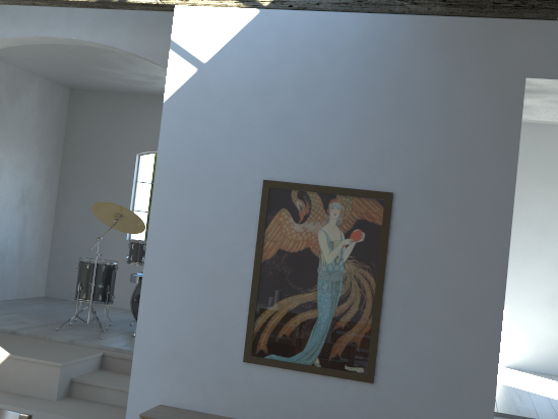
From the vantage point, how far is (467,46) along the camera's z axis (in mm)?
5034

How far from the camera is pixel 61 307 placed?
37.2ft

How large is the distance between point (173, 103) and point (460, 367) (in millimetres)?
2206

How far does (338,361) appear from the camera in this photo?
5.09m

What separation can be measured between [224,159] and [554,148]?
22.6 ft

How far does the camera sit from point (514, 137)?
195 inches

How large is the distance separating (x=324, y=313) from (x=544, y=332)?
6.65m

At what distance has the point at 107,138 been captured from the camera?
40.4 ft

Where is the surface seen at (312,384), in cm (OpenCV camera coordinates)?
(18, 97, 512)

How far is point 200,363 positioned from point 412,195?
1541 millimetres

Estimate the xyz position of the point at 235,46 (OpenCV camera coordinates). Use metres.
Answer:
(-0.26, -0.97, 5.30)

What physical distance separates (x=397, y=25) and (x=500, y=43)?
1.83 feet

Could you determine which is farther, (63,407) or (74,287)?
(74,287)

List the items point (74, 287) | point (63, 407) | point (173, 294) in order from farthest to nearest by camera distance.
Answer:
point (74, 287), point (63, 407), point (173, 294)

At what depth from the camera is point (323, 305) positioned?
16.8 feet

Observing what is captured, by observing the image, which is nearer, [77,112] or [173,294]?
[173,294]

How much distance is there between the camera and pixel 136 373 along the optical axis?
17.5 ft

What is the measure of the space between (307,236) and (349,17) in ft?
4.16

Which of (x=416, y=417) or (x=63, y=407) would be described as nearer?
(x=416, y=417)

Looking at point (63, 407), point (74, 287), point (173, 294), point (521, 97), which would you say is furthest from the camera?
point (74, 287)

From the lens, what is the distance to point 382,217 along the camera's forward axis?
5.08 metres

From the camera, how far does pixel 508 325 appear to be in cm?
1116

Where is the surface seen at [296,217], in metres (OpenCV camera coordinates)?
(0.10, 0.04, 5.18)
